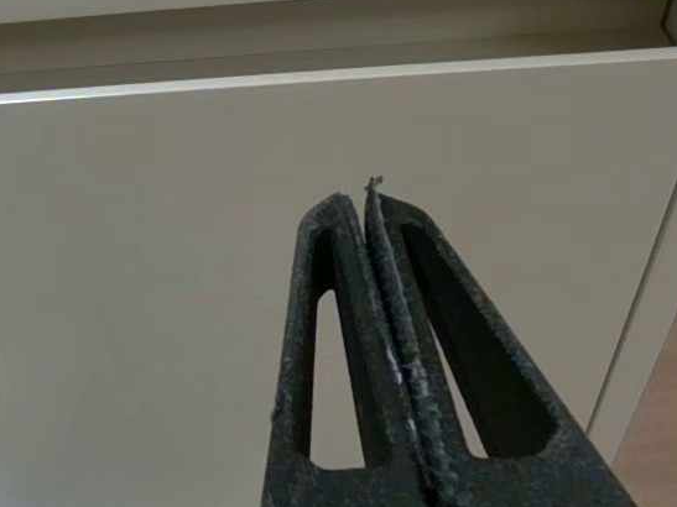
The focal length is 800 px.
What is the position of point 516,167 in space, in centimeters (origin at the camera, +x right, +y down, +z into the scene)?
(5.4, -2.6, 25.2)

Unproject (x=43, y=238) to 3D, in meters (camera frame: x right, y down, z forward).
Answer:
(-0.096, -0.005, 0.251)

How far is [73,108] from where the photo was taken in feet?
0.728

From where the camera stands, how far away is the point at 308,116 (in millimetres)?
233

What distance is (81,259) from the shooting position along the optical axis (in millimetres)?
259

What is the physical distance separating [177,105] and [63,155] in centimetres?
3.8

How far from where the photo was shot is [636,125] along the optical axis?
0.812 ft

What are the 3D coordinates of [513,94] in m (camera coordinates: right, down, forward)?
(0.049, -0.045, 0.235)

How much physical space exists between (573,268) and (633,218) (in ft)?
0.085

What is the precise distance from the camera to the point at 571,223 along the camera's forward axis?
0.887 ft

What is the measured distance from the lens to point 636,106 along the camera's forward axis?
0.799 feet

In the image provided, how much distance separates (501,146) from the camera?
24.6 centimetres

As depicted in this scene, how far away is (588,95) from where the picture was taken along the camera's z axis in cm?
23.9

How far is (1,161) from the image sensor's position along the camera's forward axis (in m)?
0.230

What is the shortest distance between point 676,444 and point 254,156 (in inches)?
35.42
